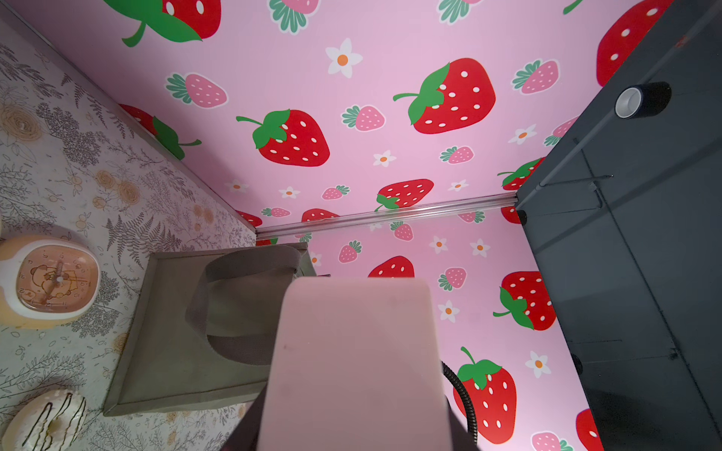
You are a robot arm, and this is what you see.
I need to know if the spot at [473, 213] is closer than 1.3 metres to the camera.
yes

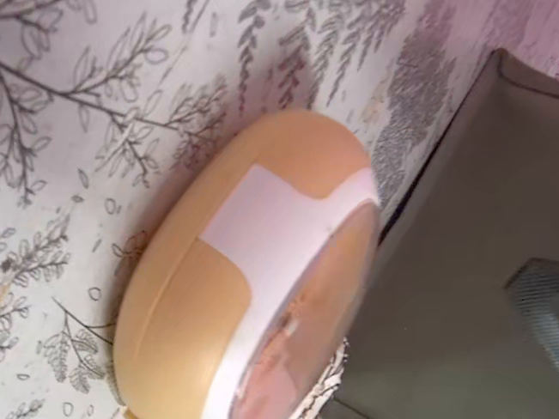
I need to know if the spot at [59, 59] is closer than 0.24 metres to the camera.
yes

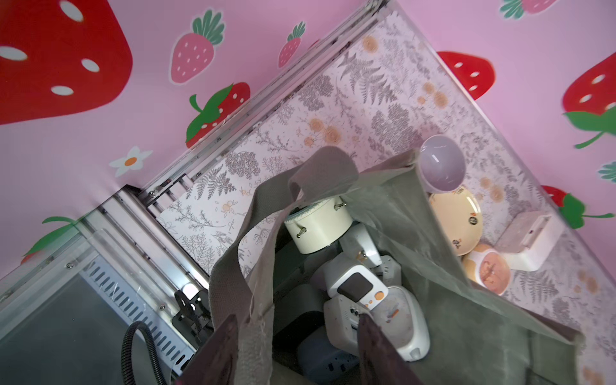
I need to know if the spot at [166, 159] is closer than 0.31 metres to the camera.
no

